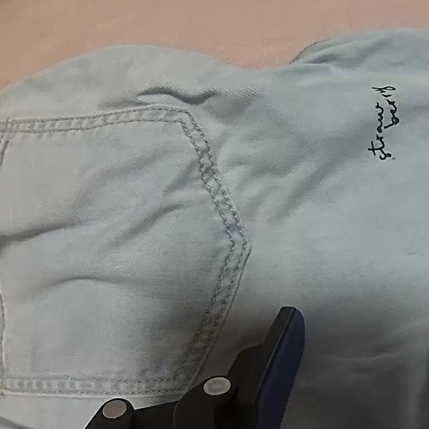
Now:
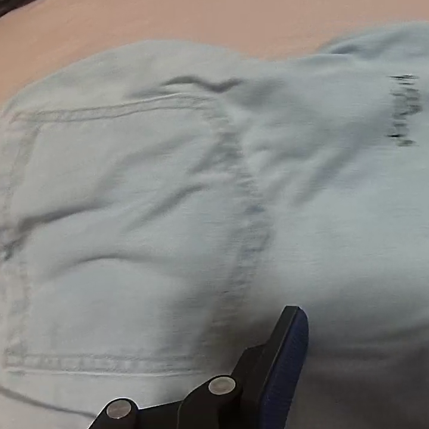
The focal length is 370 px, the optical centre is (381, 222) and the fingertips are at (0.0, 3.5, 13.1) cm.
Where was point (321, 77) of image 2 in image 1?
[300, 88]
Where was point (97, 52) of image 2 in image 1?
[72, 55]
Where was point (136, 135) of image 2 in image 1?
[110, 148]
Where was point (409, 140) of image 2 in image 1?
[390, 153]
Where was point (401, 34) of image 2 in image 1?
[383, 42]
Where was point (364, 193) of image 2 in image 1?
[345, 208]
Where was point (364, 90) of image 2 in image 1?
[345, 101]
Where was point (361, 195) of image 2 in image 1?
[342, 210]
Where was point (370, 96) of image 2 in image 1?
[351, 108]
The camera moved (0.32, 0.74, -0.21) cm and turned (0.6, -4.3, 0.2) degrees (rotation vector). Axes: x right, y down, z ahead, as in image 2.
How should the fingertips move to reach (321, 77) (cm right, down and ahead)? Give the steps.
Match in image 1: (300, 88)
Lens distortion: too large to triangulate
Depth by eye ≈ 13.9 cm
Right of the camera ≈ -2.4 cm
Down from the camera ≈ -5.8 cm
From the fingertips = (right, down, depth) − fingertips = (-2.4, -5.8, 13.9) − (0.0, 3.5, 13.1) = (-2.4, -9.3, 0.8) cm
Between the fingers? no
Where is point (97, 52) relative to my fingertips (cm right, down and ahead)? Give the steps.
Match in image 1: (72, 55)
Lens distortion: too large to triangulate
Depth by eye ≈ 17.7 cm
Right of the camera ≈ -19.6 cm
Down from the camera ≈ -11.7 cm
From the fingertips = (right, down, depth) − fingertips = (-19.6, -11.7, 17.7) − (0.0, 3.5, 13.1) = (-19.6, -15.2, 4.6) cm
Between the fingers? no
